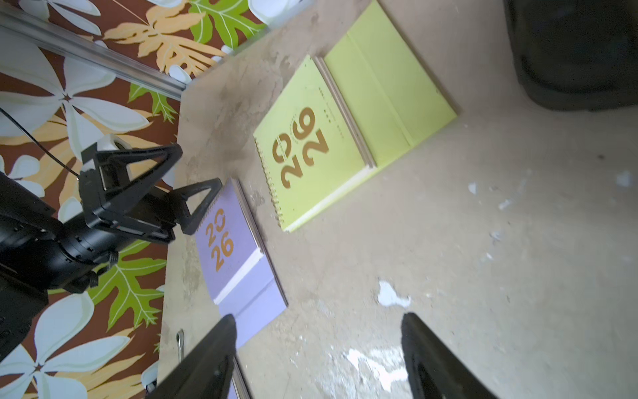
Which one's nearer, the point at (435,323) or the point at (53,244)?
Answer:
the point at (435,323)
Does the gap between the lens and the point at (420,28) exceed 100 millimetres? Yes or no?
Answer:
yes
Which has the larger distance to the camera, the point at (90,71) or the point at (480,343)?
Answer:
the point at (90,71)
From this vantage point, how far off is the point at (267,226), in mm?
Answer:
roughly 328 millimetres
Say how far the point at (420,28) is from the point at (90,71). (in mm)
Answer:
roughly 676 millimetres
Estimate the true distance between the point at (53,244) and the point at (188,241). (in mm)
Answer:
roughly 261 millimetres
